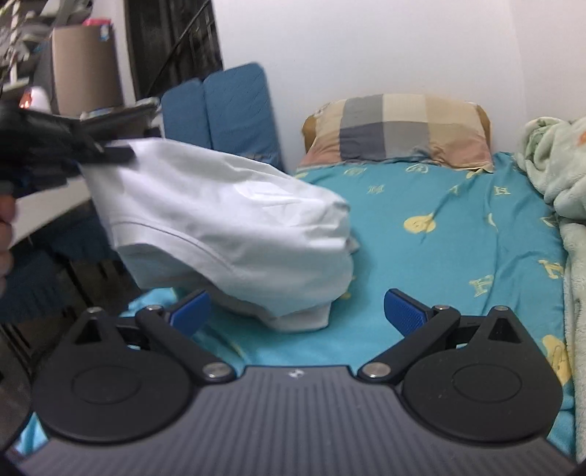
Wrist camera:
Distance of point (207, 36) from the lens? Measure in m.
1.311
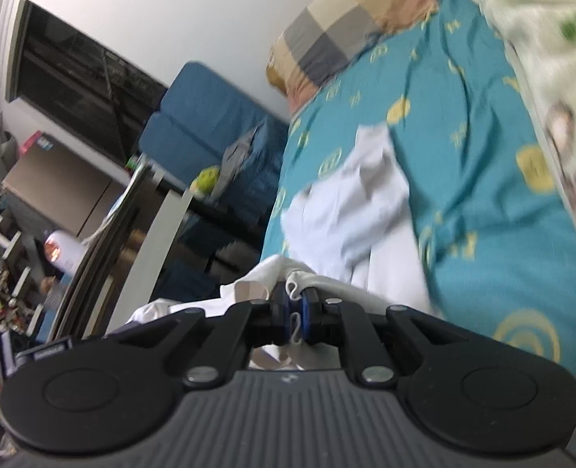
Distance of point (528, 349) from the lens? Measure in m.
0.194
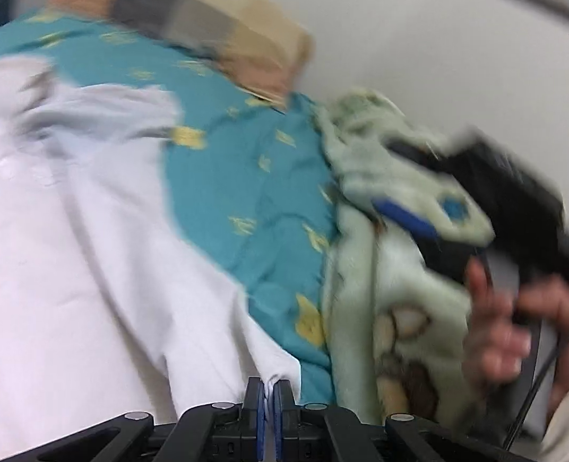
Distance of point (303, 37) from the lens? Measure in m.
1.223
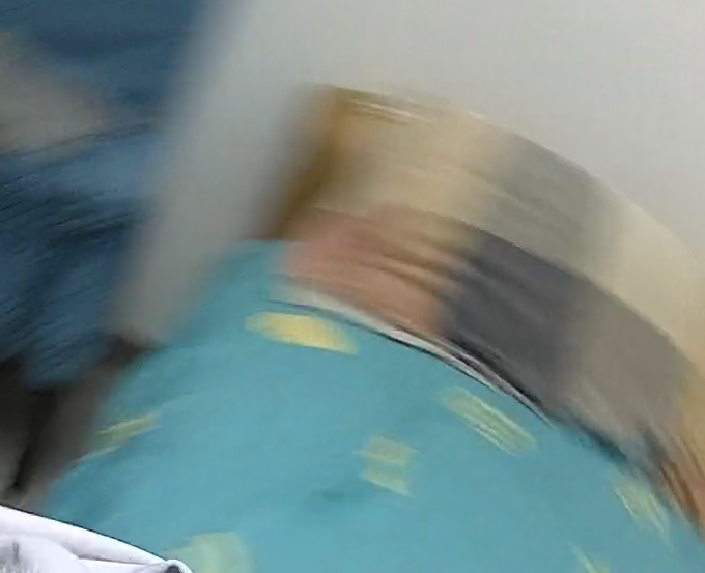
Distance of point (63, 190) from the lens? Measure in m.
0.712
